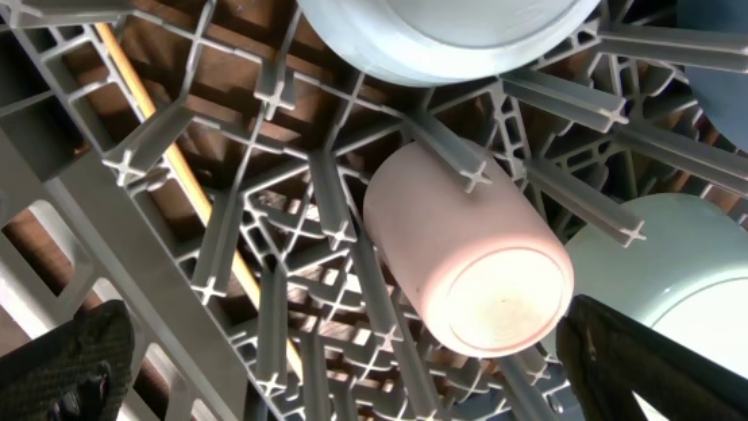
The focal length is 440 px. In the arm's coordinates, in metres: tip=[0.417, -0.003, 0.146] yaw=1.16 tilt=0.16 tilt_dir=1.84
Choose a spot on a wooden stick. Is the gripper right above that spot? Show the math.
Wooden stick: at (197, 197)
Going straight down, the gripper lands at: (307, 161)
Offset right in the picture ~ -0.057 m
Offset up in the picture ~ -0.019 m
Picture right, in the arm's axes = (cos(yaw), sin(yaw)) = (cos(1.16), sin(1.16)) = (0.399, 0.917)
Picture up, in the arm's axes = (-sin(yaw), cos(yaw)) = (-0.917, 0.399)
Move = offset right * picture right + offset up * picture up = -0.057 * (0.399, 0.917) + (-0.019) * (-0.917, 0.399) = (-0.005, -0.060) m
New position = tip + move = (0.417, -0.003) + (-0.005, -0.060) = (0.412, -0.063) m
Distance to move = sqrt((-0.005)**2 + (-0.060)**2) = 0.060 m
Lined up (within 0.02 m)? 0.060 >= 0.02, so no
